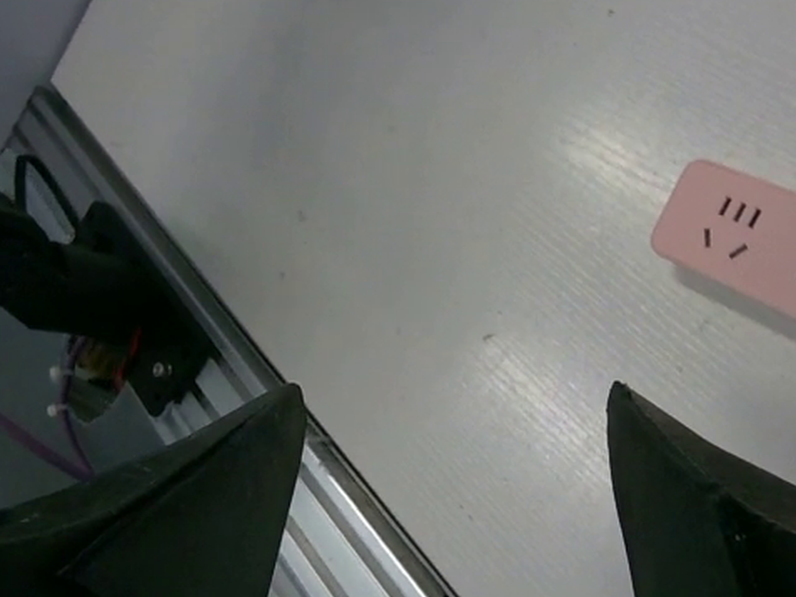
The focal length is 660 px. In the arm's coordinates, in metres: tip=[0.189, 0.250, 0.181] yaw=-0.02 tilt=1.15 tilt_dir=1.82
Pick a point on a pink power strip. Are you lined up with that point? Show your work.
Pink power strip: pixel (783, 247)
Where the gripper would land if lowered straight down: (665, 425)
Error right in the picture ~ 0.058 m
Error up in the picture ~ 0.066 m
Picture right, in the arm's axes = (cos(yaw), sin(yaw)) = (cos(-0.02), sin(-0.02)) = (1.000, -0.020)
Picture up, in the arm's axes = (-sin(yaw), cos(yaw)) = (0.020, 1.000)
Move = error right * picture right + error up * picture up = 0.058 * (1.000, -0.020) + 0.066 * (0.020, 1.000) = (0.059, 0.065) m
Goal = tip + move = (0.189, 0.250) + (0.059, 0.065) = (0.248, 0.315) m
Length of the move = sqrt(0.059**2 + 0.065**2) = 0.088 m
Lined up (within 0.02 m)? 0.088 >= 0.02, so no
